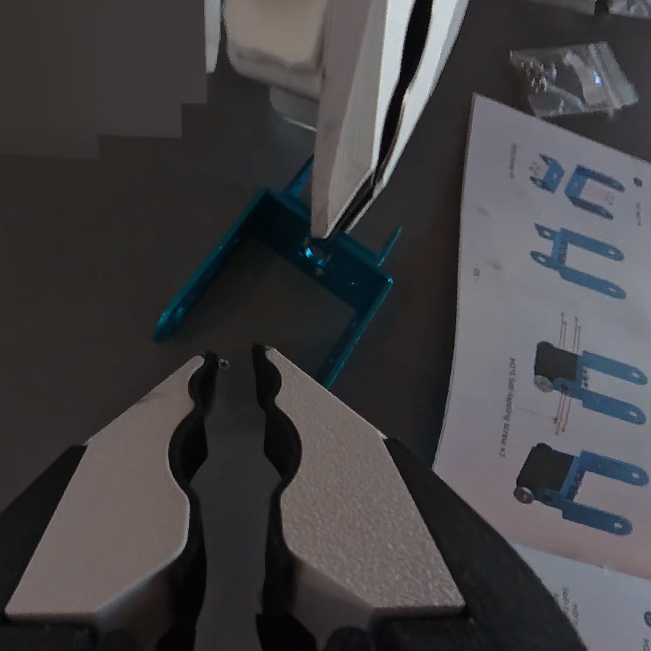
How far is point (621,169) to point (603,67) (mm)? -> 63 mm
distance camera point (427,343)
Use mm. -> 193 mm
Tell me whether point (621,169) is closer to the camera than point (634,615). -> no
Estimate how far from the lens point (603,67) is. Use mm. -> 297 mm
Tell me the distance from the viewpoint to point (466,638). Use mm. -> 59 mm
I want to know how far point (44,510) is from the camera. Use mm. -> 67 mm
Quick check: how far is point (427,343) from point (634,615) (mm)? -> 125 mm
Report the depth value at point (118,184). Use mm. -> 170 mm
